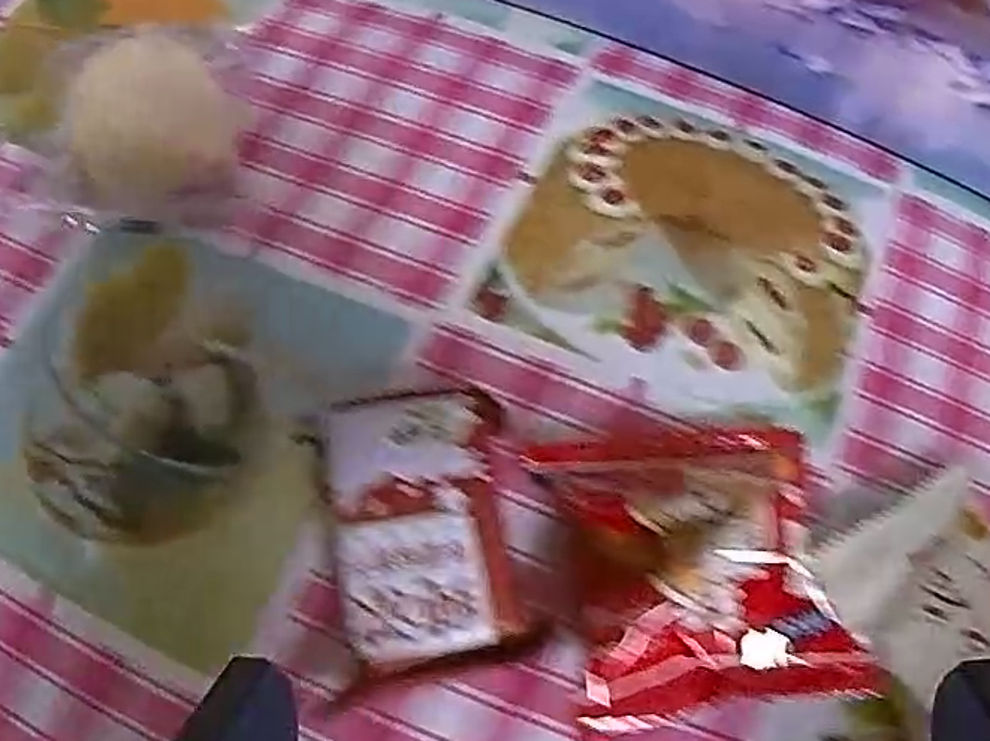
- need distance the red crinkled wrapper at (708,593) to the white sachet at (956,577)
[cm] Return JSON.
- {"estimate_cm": 8.4}
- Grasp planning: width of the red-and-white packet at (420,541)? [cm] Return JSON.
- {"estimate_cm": 4.1}
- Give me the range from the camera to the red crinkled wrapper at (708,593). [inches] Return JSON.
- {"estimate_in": 7.7}
